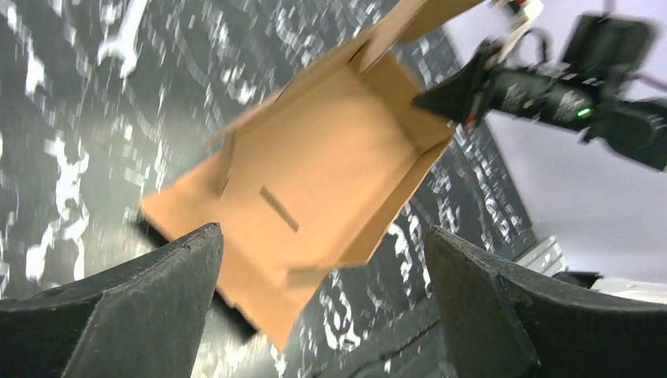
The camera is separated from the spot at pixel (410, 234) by 48 cm.
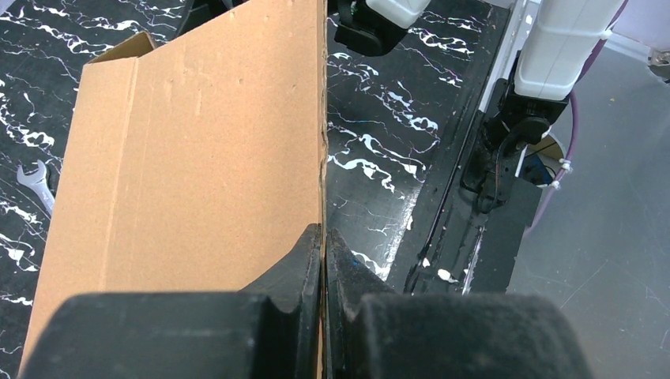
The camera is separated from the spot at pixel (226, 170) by 20 cm.
